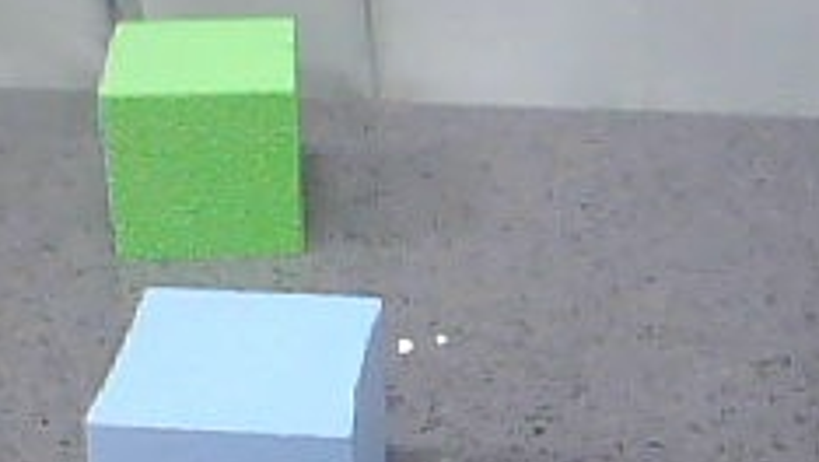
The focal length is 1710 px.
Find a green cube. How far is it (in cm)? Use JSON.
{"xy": [197, 96], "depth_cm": 53.6}
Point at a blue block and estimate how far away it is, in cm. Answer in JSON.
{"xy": [236, 428], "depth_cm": 37.7}
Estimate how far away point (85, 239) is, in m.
0.579
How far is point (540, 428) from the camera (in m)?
0.486
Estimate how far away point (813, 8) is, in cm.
65.7
